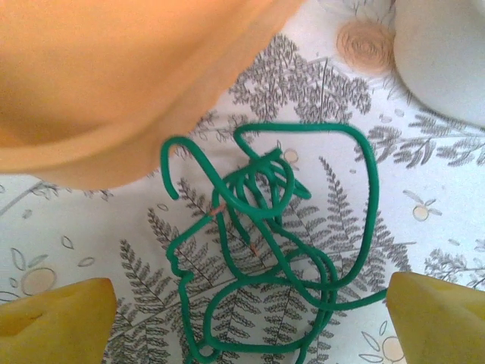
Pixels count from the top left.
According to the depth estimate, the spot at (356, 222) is 5.7 inches from the camera.
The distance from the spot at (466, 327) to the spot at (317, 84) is 5.3 inches.
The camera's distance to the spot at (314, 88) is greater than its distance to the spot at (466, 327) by 4.1 inches.
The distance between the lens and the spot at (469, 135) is 6.6 inches.
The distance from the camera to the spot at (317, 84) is 6.5 inches.
